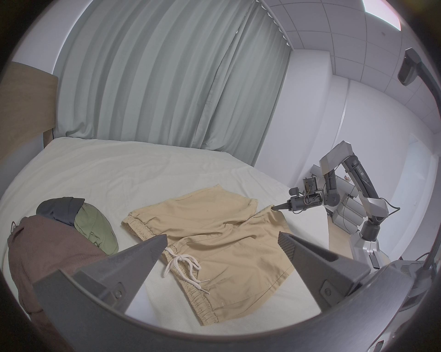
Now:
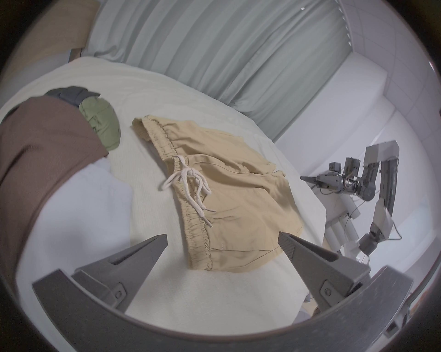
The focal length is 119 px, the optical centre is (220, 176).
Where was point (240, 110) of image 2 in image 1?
[213, 148]
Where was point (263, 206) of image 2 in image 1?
[253, 253]
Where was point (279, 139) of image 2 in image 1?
[258, 158]
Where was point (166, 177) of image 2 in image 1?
[164, 265]
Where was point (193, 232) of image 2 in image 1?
[197, 302]
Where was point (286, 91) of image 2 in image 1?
[248, 115]
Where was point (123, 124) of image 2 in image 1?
[114, 224]
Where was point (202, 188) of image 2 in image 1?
[193, 267]
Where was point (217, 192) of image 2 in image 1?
[207, 262]
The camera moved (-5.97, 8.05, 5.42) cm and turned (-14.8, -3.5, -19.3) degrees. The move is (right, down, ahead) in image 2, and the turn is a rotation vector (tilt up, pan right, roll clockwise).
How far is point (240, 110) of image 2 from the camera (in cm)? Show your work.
Match in image 1: (213, 148)
Lens distortion: too large to triangulate
Depth ≈ 134.1 cm
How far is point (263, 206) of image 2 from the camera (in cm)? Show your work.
Match in image 1: (253, 253)
Lens distortion: too large to triangulate
Depth ≈ 28.0 cm
